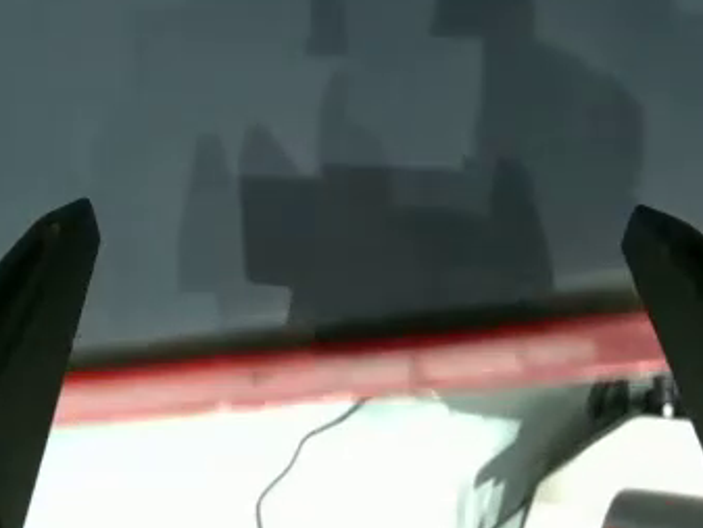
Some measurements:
| sensor-to-pixel (97, 357) distance | 20.7 centimetres. |
| pixel (355, 142) z distance from camera | 19.6 centimetres. |
| viewer distance to pixel (245, 376) | 20.1 centimetres. |
